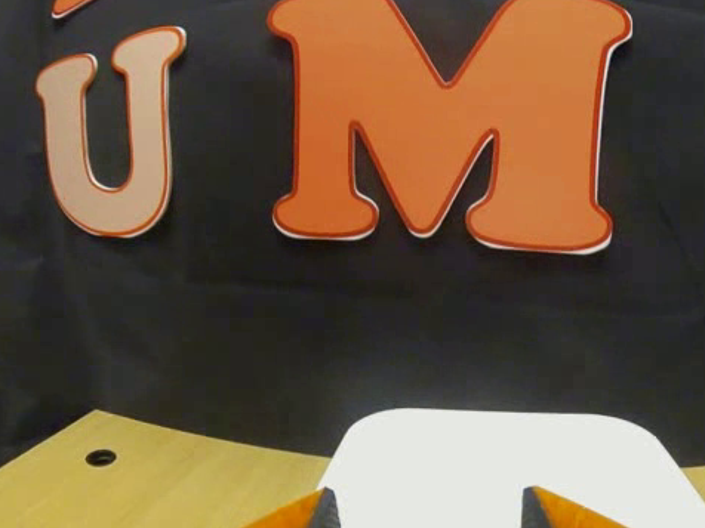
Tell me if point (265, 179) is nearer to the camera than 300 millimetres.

no

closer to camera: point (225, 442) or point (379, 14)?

point (379, 14)

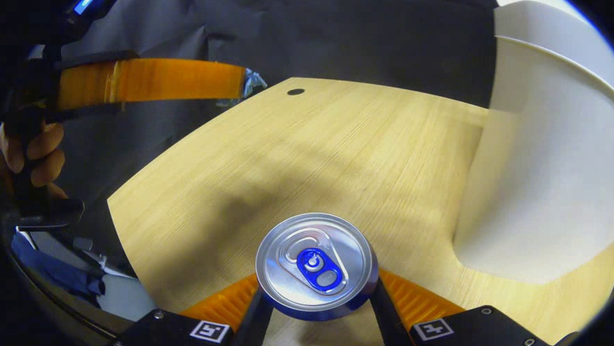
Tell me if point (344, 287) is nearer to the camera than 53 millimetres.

no

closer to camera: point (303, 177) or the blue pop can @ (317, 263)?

the blue pop can @ (317, 263)

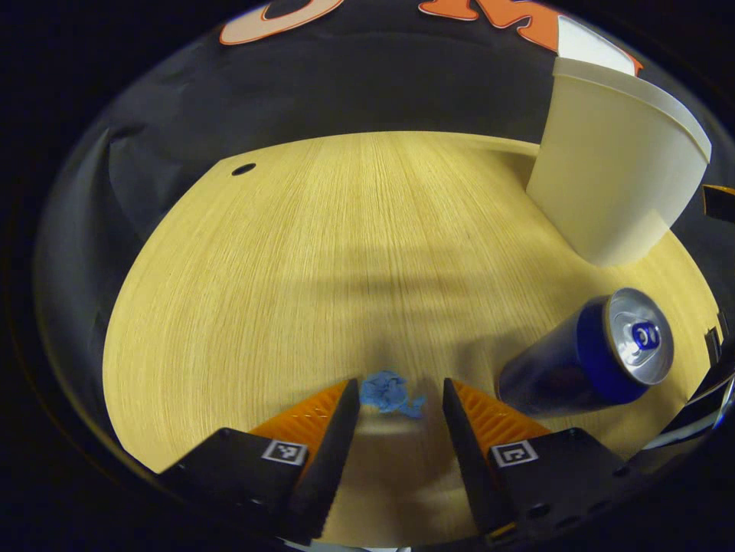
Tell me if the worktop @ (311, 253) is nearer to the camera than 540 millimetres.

yes

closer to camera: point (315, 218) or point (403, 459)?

point (403, 459)

